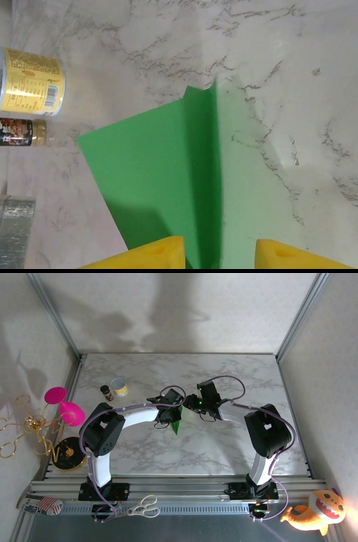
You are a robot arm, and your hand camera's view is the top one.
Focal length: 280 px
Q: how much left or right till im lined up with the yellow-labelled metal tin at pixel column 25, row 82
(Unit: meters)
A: 0.219 meters to the left
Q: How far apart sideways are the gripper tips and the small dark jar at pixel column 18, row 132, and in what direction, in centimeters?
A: 26.2 centimeters to the left
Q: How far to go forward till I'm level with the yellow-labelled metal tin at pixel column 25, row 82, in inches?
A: 9.3 inches
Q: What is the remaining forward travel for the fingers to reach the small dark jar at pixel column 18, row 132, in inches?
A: 10.1 inches
